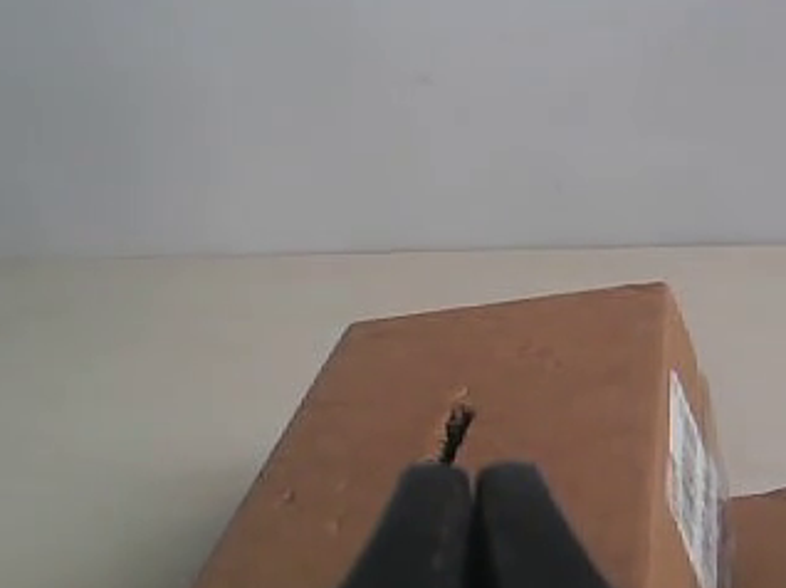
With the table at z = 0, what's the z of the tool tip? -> 24.2 cm
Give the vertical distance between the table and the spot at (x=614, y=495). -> 11.0 cm
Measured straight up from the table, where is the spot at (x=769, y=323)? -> 0.0 cm
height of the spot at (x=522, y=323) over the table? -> 11.1 cm
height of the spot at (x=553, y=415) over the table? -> 11.1 cm
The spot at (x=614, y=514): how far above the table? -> 11.0 cm
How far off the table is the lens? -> 31.1 cm
